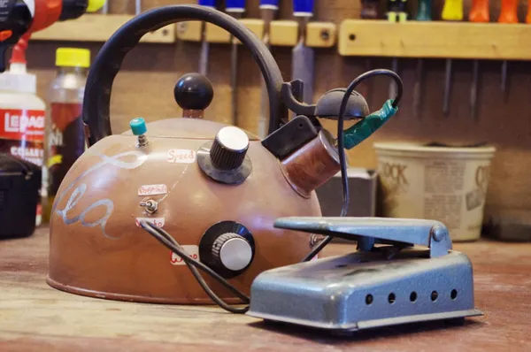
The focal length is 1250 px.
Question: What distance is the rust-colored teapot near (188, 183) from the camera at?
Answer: about 92.4 centimetres

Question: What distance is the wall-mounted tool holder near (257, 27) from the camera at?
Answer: about 149.5 centimetres

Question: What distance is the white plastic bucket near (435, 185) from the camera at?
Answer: about 141.0 centimetres

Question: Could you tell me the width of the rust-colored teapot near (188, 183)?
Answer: about 21.0 centimetres

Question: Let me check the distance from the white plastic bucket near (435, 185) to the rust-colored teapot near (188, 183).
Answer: about 54.6 centimetres

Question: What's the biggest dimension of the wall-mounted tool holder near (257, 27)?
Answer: about 19.0 centimetres

